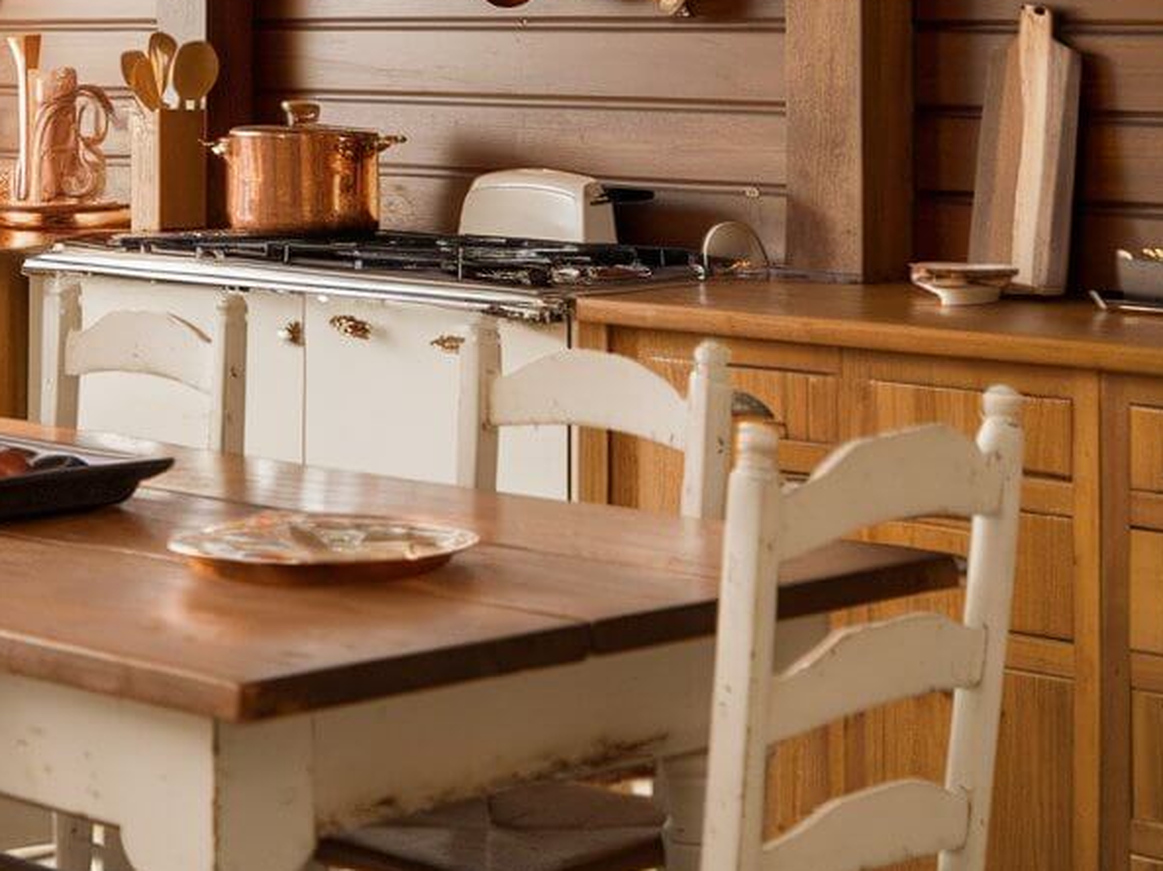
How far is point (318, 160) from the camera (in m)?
4.344
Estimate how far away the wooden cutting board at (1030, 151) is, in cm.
362.9
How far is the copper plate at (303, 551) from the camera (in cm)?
230.9
